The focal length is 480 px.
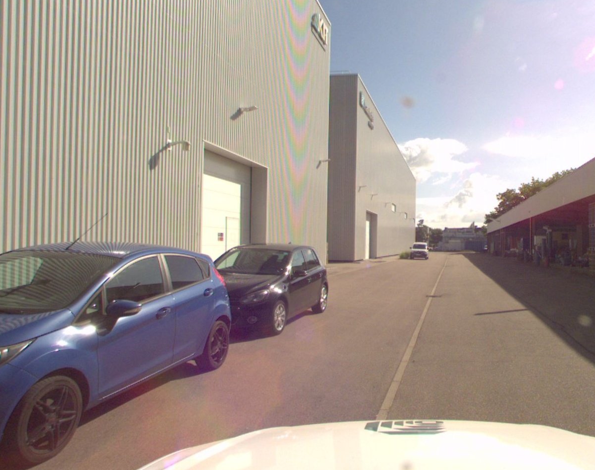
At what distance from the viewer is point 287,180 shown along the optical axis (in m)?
22.1

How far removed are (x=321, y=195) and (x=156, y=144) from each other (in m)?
15.2

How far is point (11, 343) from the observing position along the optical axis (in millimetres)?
3603

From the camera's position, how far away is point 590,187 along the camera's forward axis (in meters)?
21.7

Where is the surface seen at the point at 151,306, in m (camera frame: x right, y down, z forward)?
(-1.28, 0.65, 4.84)

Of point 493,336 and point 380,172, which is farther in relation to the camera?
point 380,172

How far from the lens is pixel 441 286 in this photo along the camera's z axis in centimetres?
1791

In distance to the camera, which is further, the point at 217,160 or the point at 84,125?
the point at 217,160

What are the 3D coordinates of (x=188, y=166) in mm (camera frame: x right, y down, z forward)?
(-2875, -1901, 14512)

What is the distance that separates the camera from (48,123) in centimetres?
1005

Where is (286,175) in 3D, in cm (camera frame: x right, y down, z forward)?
(-29, -262, 2211)

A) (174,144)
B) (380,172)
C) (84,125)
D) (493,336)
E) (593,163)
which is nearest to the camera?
(493,336)

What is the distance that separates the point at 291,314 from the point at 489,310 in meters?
4.94

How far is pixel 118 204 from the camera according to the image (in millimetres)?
11823

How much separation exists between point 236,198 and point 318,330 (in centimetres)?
1091

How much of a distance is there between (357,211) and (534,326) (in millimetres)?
29700

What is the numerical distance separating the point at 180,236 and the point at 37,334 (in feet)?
34.6

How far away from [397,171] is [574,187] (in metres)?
39.1

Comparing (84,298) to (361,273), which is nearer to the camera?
(84,298)

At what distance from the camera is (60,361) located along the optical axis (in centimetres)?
377

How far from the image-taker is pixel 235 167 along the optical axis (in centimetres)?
1892

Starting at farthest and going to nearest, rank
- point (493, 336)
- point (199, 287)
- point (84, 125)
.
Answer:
point (84, 125)
point (493, 336)
point (199, 287)

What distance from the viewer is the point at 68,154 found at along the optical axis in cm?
1049
